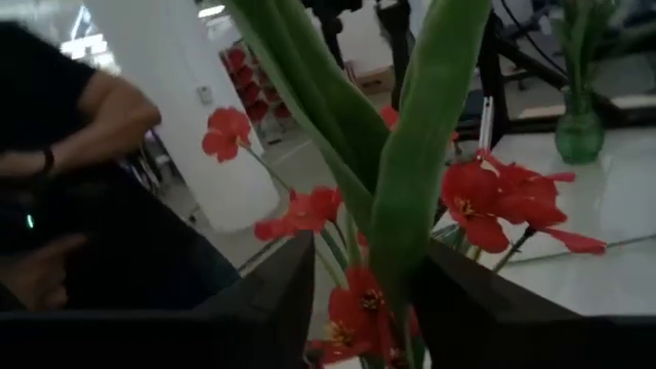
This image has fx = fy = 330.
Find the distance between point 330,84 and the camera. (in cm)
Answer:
8.9 centimetres, roughly.
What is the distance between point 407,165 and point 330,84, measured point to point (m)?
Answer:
Straight line: 0.031 metres.
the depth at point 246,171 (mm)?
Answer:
Close to 2821 millimetres.
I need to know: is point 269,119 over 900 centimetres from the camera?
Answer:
nope
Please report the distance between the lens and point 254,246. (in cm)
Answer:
Roughly 256.6 centimetres.
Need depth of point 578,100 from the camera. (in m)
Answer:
Somewhere near 0.555 metres.
